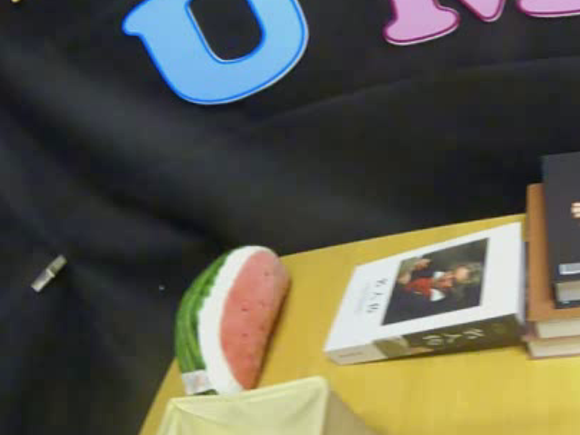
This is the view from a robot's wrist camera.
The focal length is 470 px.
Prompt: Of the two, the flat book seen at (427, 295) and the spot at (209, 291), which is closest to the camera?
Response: The flat book seen at (427, 295).

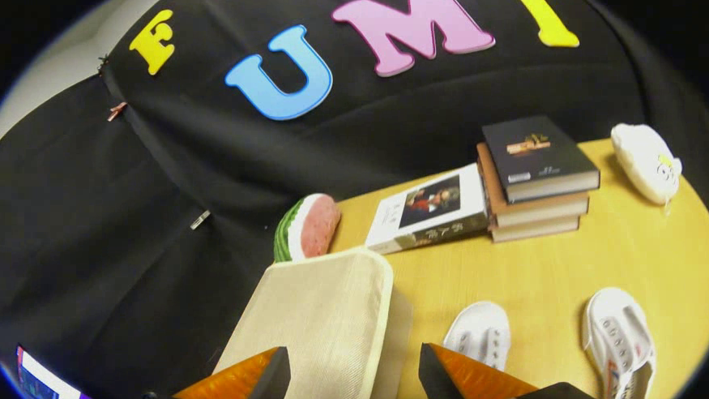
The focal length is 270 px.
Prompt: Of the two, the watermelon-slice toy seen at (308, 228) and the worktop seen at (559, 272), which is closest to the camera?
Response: The worktop.

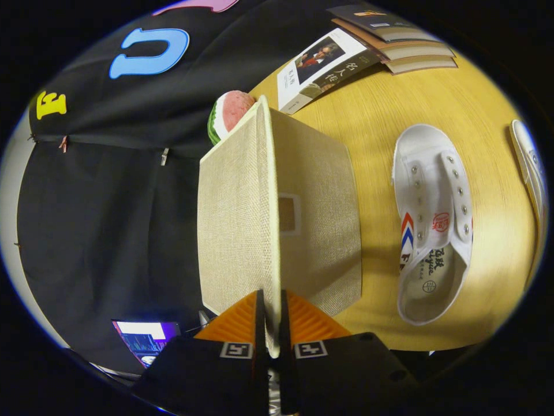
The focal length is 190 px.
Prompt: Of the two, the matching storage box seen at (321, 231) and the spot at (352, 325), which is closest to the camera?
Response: The matching storage box seen at (321, 231).

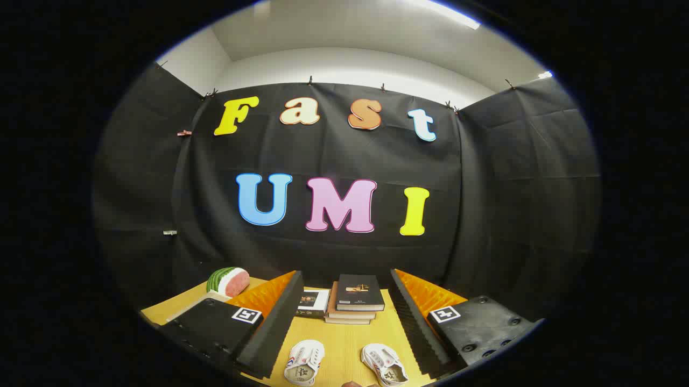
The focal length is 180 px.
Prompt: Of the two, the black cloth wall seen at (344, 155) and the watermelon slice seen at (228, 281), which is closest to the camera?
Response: The watermelon slice.

